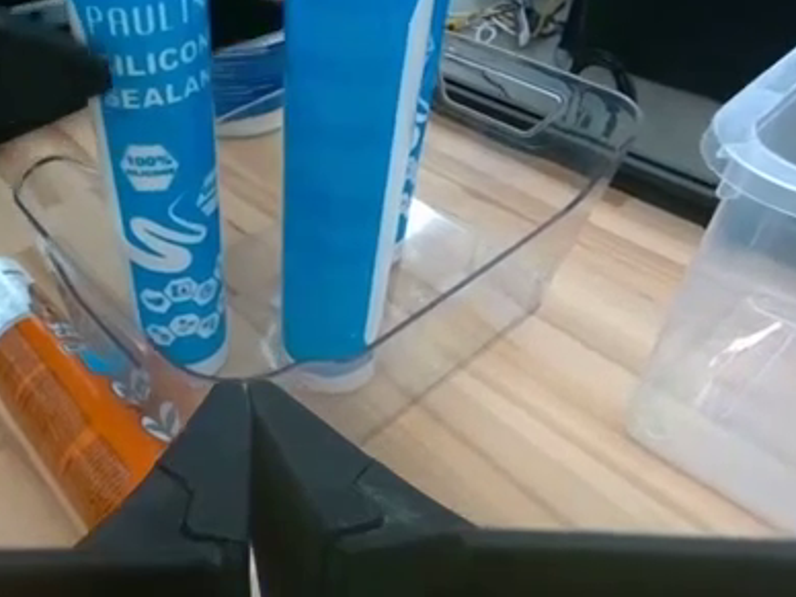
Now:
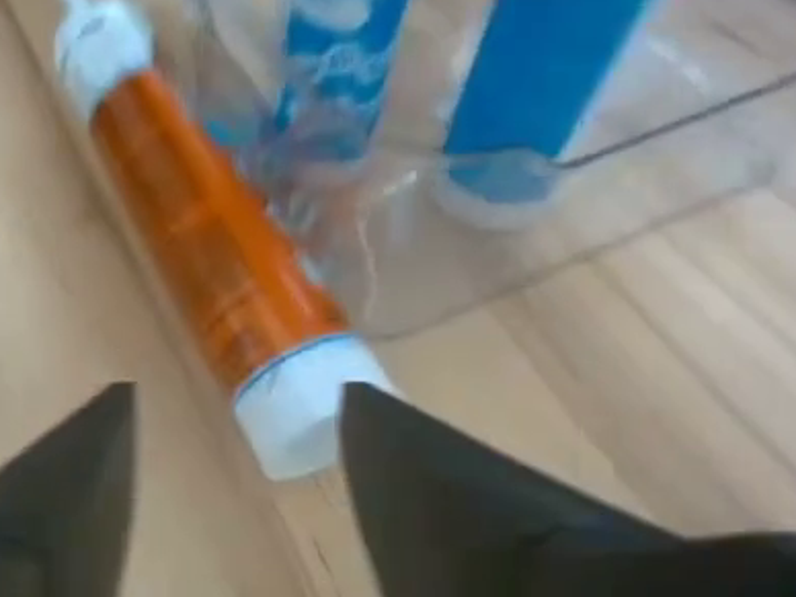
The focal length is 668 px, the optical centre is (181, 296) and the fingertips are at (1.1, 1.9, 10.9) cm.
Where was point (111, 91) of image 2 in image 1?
[0, 337]
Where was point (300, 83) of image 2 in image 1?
[152, 313]
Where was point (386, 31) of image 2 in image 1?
[209, 266]
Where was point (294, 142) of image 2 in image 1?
[157, 361]
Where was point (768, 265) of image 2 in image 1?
[551, 380]
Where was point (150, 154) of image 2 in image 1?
[41, 389]
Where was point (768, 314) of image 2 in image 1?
[560, 422]
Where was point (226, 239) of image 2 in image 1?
[109, 451]
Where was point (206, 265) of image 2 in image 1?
[97, 476]
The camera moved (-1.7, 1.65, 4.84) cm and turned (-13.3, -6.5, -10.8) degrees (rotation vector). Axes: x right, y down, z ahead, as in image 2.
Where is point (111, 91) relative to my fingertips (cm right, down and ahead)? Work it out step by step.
In image 1: (0, 337)
Lens distortion: small
Corrected for the turn = (0, 337) rotated by (13.3, 6.5, 10.8) degrees = (87, 155)
Shift in y = 155 - 91 = 64 px
Pixels from centre = 155 - 296 = -141 px
Depth = (focal length * move down - pixels from centre * move ahead) / shift = (668 * 1.65 - (-141) * 4.84) / 64 = (1102.2 - (-682.44)) / 64 = 1784.64 / 64 = 27.9 cm
Right of the camera = (x - centre x) * depth / focal length = (111 - 181) * 27.9 / 668 = -2.9 cm
Down from the camera = (y - centre y) * depth / focal length = (91 - 296) * 27.9 / 668 = -8.6 cm
Offset = (right, down, depth) - fingertips = (-2.9, -8.6, 27.9) - (1.1, 1.9, 10.9) = (-4.0, -10.5, 17.0) cm
Would the fingertips close on that exact spot? no
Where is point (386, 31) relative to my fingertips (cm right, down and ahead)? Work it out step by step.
In image 1: (209, 266)
Lens distortion: small
Corrected for the turn = (209, 266) rotated by (13.3, 6.5, 10.8) degrees = (309, 119)
Shift in y = 119 - 31 = 88 px
Pixels from centre = 119 - 296 = -177 px
Depth = (focal length * move down - pixels from centre * move ahead) / shift = (668 * 1.65 - (-177) * 4.84) / 88 = (1102.2 - (-856.68)) / 88 = 1958.88 / 88 = 22.3 cm
Right of the camera = (x - centre x) * depth / focal length = (386 - 181) * 22.3 / 668 = 6.8 cm
Down from the camera = (y - centre y) * depth / focal length = (31 - 296) * 22.3 / 668 = -8.8 cm
Offset = (right, down, depth) - fingertips = (6.8, -8.8, 22.3) - (1.1, 1.9, 10.9) = (5.7, -10.7, 11.4) cm
Would the fingertips close on that exact spot? no
